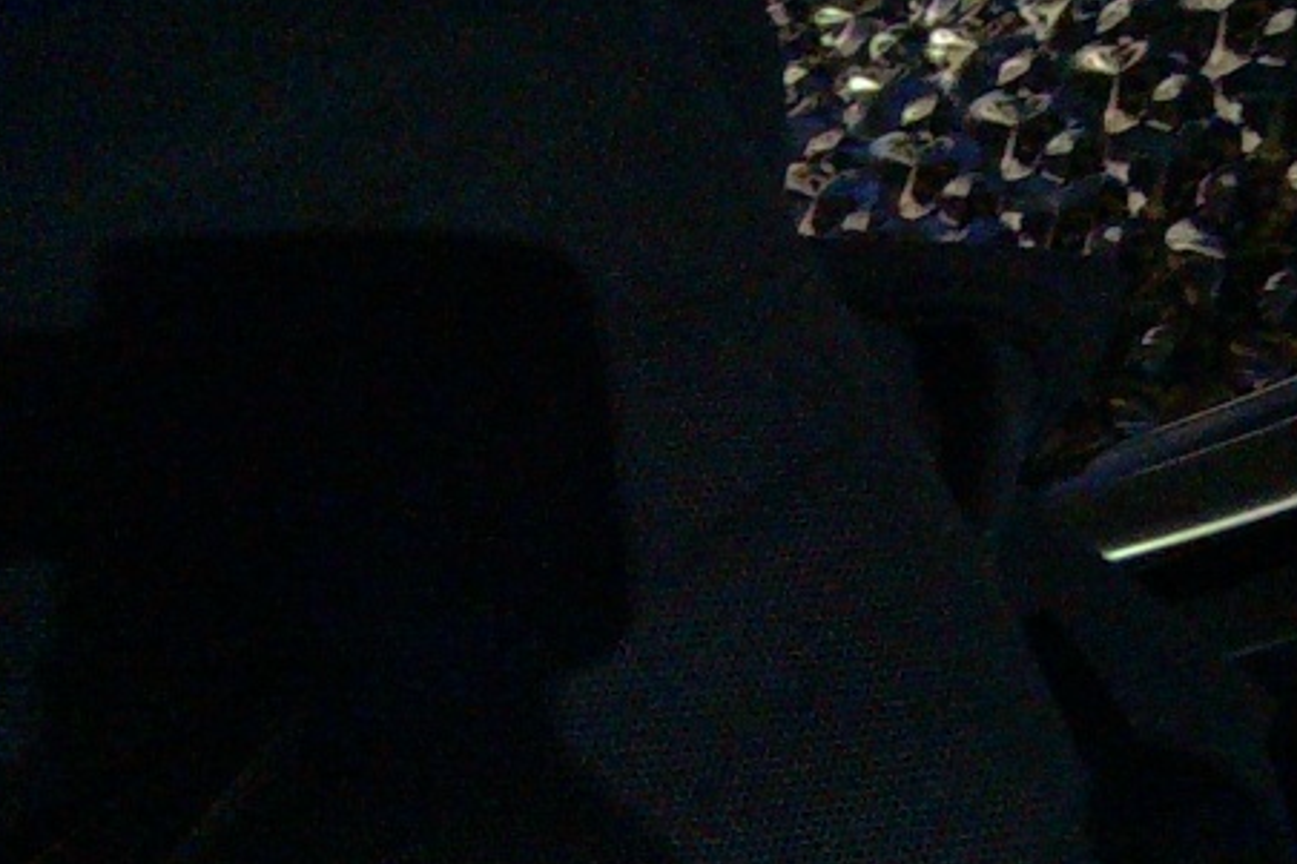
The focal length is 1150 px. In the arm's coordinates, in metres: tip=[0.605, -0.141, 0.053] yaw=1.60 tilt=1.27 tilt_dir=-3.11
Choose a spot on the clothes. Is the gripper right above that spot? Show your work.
Clothes: at (724, 653)
Where the gripper would land: (809, 701)
Gap right in the image ≈ -0.008 m
Gap up in the image ≈ 0.002 m
Image right, in the arm's axes = (cos(yaw), sin(yaw)) = (cos(1.60), sin(1.60)) = (-0.029, 1.000)
Image up, in the arm's axes = (-sin(yaw), cos(yaw)) = (-1.000, -0.029)
Move = gap right × image right + gap up × image up = -0.008 × (-0.029, 1.000) + 0.002 × (-1.000, -0.029) = (-0.002, -0.008) m
Target = tip + move = (0.605, -0.141) + (-0.002, -0.008) = (0.603, -0.149) m
Distance to move = √((-0.002)² + (-0.008)²) = 0.008 m
Lined up (within 0.02 m)? 0.008 < 0.02, so yes
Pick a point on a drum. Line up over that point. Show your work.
Drum: at (1212, 47)
Where the gripper would land: (809, 701)
Gap right in the image ≈ 0.137 m
Gap up in the image ≈ 0.257 m
Image right, in the arm's axes = (cos(yaw), sin(yaw)) = (cos(1.60), sin(1.60)) = (-0.029, 1.000)
Image up, in the arm's axes = (-sin(yaw), cos(yaw)) = (-1.000, -0.029)
Move = gap right × image right + gap up × image up = 0.137 × (-0.029, 1.000) + 0.257 × (-1.000, -0.029) = (-0.261, 0.130) m
Target = tip + move = (0.605, -0.141) + (-0.261, 0.130) = (0.344, -0.011) m
Distance to move = √((-0.261)² + 0.130²) = 0.292 m
Lined up before moving (within 0.02 m)? 0.292 ≥ 0.02, so no
